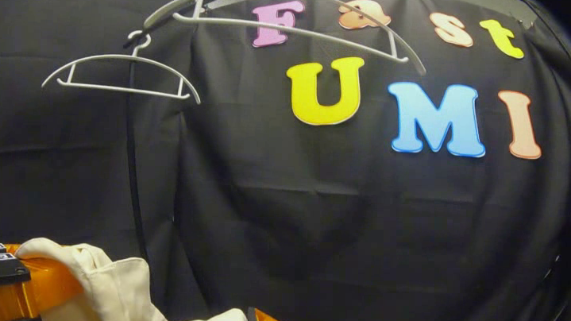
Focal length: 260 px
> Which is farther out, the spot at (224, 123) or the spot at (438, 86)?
spot at (224, 123)
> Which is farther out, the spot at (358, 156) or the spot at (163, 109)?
spot at (163, 109)
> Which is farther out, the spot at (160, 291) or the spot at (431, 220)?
spot at (160, 291)
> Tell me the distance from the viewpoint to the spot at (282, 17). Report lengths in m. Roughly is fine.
1.04
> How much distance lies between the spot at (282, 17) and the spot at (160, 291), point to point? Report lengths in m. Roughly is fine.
1.58
